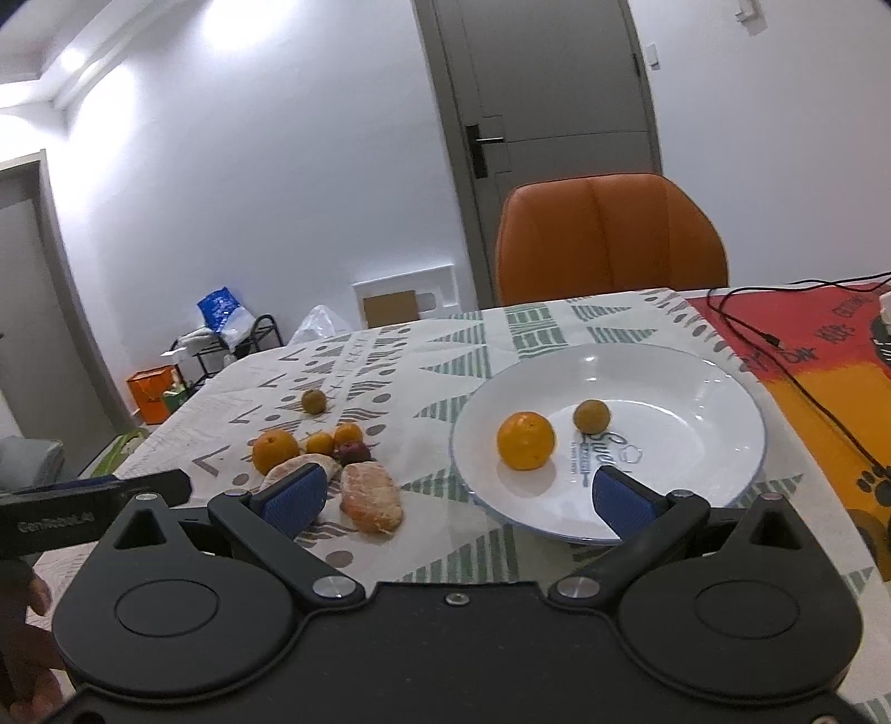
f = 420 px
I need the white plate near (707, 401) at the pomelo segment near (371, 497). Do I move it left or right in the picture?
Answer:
left
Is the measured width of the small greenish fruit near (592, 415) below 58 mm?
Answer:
Yes
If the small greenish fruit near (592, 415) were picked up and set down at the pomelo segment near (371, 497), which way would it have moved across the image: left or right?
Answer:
left
